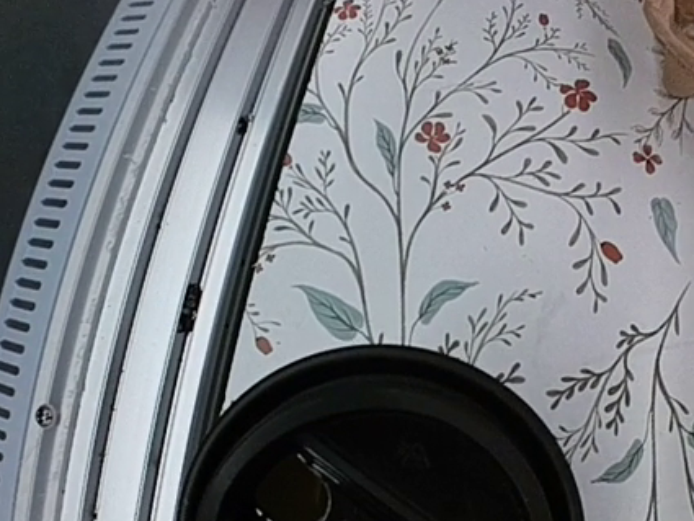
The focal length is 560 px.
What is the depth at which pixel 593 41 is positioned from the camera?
0.259 meters

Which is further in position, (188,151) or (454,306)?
(188,151)

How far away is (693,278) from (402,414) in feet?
0.578

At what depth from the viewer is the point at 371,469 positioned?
0.115m

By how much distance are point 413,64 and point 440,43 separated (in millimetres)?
19

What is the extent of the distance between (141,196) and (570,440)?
0.225 m

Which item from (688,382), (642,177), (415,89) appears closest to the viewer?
(688,382)

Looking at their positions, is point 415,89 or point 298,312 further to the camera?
point 415,89

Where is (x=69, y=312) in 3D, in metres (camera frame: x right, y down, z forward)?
(-0.135, 0.023, 0.247)

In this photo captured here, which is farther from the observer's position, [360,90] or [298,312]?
[360,90]

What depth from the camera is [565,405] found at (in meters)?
0.208

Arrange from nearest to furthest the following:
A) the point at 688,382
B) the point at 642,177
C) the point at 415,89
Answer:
the point at 688,382 < the point at 642,177 < the point at 415,89

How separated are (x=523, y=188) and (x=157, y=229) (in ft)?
0.557

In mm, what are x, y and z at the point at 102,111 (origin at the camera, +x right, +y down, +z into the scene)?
(-135, -83, 281)

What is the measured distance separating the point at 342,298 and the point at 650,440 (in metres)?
0.145

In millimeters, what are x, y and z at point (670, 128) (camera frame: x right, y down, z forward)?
(159, -69, 240)

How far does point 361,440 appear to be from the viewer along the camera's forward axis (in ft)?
0.387

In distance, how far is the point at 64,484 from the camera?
0.730ft

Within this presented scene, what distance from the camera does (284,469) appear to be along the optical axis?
0.118 metres

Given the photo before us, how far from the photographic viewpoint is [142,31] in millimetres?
295

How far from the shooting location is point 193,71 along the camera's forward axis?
28.0 cm

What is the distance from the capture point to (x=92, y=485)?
8.71 inches

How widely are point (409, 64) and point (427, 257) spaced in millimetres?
102
